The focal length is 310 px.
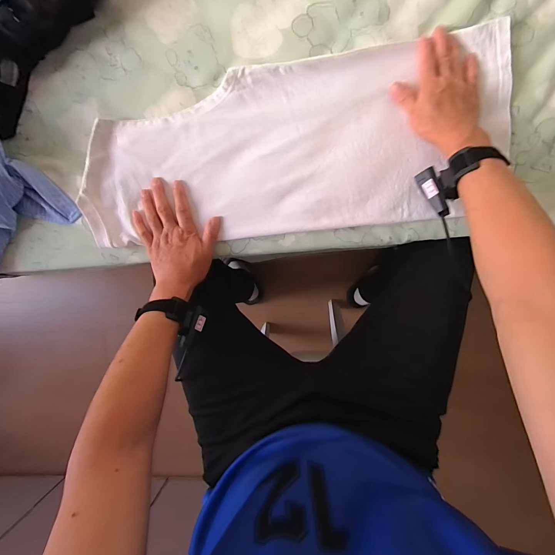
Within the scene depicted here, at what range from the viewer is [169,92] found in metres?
0.52

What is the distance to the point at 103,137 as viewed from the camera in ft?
1.70

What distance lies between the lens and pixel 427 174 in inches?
17.59

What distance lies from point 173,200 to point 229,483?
0.44 meters

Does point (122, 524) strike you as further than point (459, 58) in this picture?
No

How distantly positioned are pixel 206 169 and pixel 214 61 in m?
0.17

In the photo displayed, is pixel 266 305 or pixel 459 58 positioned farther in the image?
pixel 266 305

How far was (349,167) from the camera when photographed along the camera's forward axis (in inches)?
19.34

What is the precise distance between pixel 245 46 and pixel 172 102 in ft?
0.49

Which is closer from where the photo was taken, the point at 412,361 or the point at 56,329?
the point at 412,361

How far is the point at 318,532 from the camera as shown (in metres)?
0.29

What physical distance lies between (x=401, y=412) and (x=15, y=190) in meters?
0.76

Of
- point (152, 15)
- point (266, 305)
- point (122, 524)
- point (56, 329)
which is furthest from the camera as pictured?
point (56, 329)

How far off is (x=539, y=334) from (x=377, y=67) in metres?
0.44

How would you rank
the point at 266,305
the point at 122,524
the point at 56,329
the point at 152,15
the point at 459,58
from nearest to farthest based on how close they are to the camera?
the point at 122,524 → the point at 459,58 → the point at 152,15 → the point at 266,305 → the point at 56,329

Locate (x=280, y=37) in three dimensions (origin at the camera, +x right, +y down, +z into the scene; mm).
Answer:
(5, -385, 491)

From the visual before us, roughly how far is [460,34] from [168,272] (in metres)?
0.58

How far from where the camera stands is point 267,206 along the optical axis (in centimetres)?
50.5

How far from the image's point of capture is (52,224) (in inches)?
21.76

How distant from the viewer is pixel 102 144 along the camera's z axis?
51.8 cm

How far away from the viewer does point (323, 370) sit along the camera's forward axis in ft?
1.84

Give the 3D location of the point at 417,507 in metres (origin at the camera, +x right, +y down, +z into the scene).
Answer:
(0.133, 0.219, 0.292)

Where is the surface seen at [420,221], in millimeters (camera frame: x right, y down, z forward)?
(232, -90, 498)
